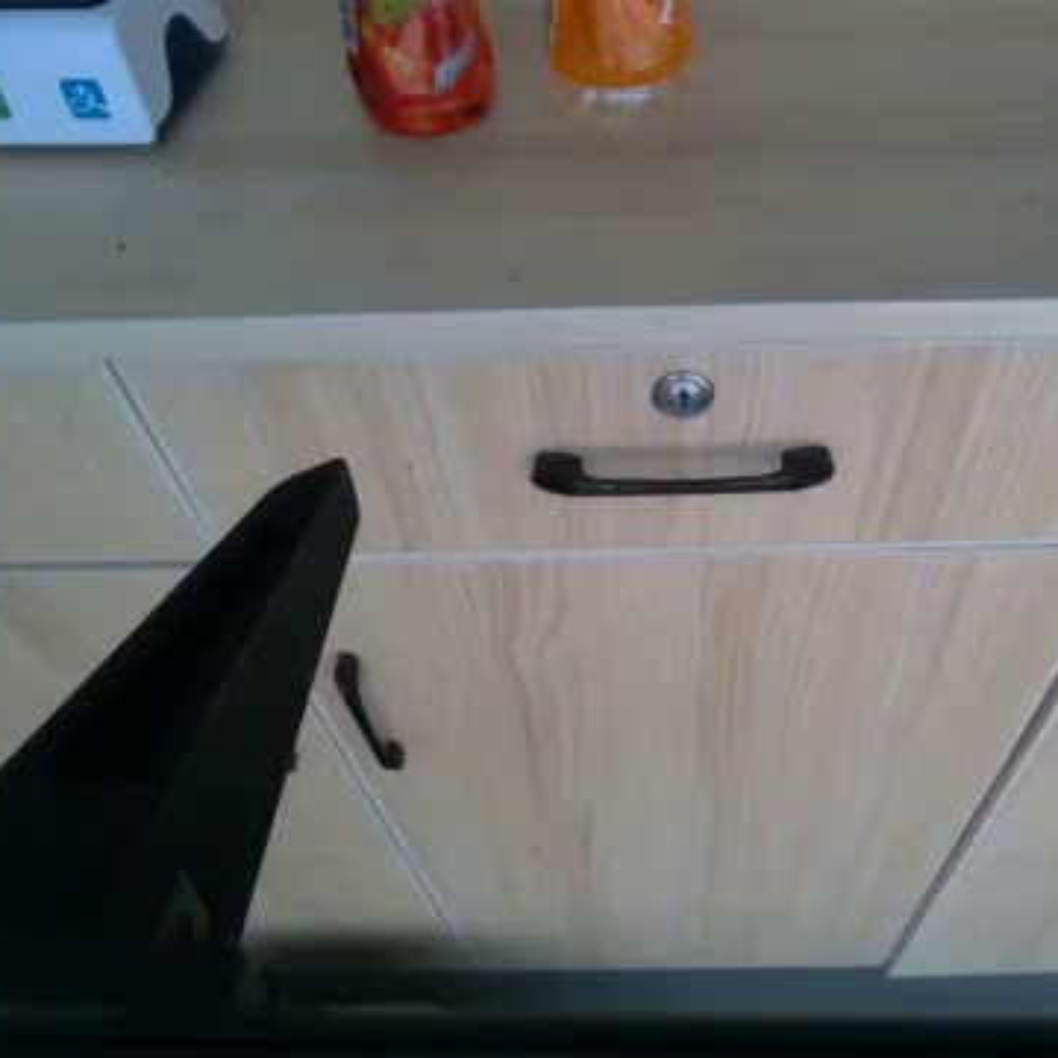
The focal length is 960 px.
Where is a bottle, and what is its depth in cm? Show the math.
Pixel: (421, 63)
Opposite edges: (351, 67), (492, 67)
Apparent size = 492 - 351 = 141 px
Real size ~ 5.7 cm
Distance = focal length * real size / apparent size = 960 * 5.7 / 141 = 38.8 cm
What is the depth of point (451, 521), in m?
0.408
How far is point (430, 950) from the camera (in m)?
0.991
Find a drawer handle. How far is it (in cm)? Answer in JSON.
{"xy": [806, 468], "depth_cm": 37.0}
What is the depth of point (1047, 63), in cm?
42.9
